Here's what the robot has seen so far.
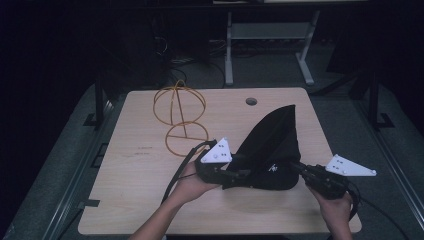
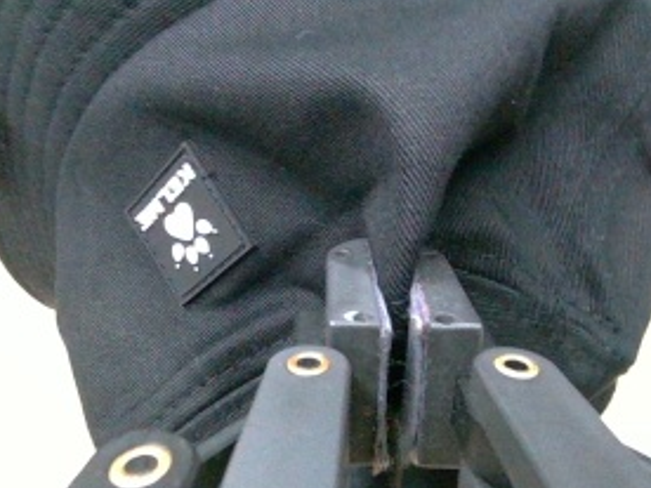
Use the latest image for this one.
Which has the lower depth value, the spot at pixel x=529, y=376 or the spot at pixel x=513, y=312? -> The spot at pixel x=529, y=376
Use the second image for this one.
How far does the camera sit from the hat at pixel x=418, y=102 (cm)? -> Approx. 9.3 centimeters
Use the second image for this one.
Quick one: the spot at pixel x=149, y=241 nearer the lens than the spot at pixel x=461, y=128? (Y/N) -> N
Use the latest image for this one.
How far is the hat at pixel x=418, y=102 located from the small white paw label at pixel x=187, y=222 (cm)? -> Approx. 5.4 centimeters
